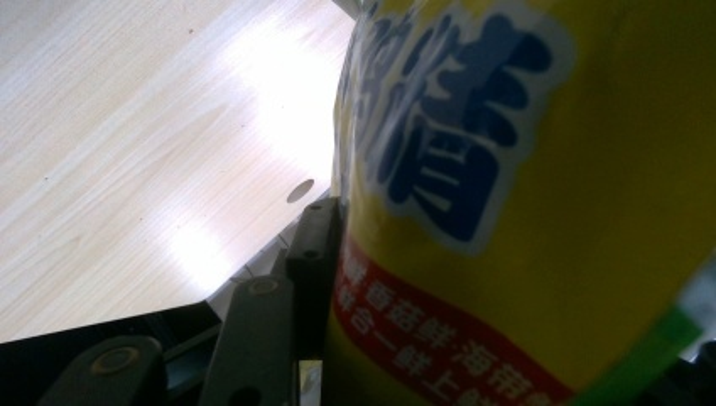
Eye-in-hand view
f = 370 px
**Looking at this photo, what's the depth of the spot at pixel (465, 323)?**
Approximately 0.055 m.

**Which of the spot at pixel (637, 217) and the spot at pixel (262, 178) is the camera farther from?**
The spot at pixel (262, 178).

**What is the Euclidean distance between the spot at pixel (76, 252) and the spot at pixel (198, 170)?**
Approximately 0.115 m.

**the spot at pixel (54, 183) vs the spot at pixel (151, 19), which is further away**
The spot at pixel (54, 183).

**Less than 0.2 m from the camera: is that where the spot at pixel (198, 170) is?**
No.

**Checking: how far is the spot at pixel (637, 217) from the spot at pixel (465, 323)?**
Approximately 0.027 m.

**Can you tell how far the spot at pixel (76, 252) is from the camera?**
Approximately 0.294 m.

